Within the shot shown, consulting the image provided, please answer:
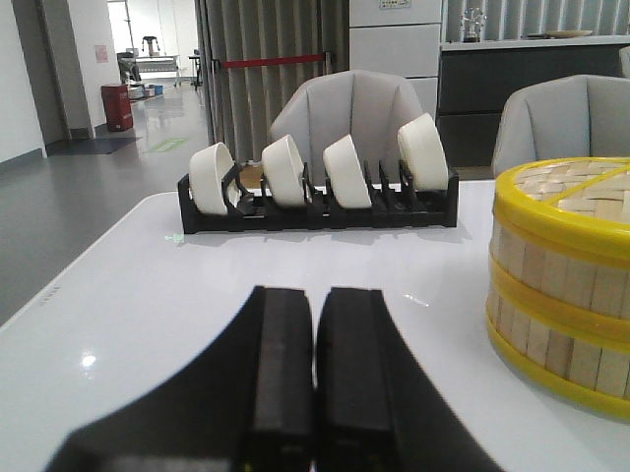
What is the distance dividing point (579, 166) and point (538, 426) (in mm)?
211

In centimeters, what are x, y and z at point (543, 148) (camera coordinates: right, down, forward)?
(48.7, -14.0, 103.8)

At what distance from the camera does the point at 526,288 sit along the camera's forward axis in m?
0.377

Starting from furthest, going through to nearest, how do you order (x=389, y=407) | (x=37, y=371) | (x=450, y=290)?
1. (x=450, y=290)
2. (x=37, y=371)
3. (x=389, y=407)

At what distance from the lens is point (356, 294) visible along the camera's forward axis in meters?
0.119

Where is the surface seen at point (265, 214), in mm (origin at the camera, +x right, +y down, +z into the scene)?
(-77, 1, 736)

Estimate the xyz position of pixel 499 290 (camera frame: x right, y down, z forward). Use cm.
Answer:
(15.8, 6.6, 41.6)

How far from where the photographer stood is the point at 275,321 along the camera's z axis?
0.352ft

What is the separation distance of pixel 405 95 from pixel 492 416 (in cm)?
122.2

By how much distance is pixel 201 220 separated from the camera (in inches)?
28.29

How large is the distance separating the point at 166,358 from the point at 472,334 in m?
0.281

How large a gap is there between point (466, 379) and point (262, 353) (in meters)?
0.345

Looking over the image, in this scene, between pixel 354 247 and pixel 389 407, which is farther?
pixel 354 247

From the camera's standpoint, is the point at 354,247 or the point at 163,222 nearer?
the point at 354,247

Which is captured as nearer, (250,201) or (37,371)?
(37,371)

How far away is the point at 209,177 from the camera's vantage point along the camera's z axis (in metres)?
0.696

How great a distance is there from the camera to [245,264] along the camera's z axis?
61.7 centimetres

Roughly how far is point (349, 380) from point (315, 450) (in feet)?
0.046

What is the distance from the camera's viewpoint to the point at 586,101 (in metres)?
1.059

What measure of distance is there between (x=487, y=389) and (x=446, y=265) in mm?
223

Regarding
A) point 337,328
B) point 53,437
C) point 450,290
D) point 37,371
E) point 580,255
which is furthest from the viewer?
point 450,290

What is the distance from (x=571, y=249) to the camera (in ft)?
1.099

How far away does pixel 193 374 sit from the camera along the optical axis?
8.7cm
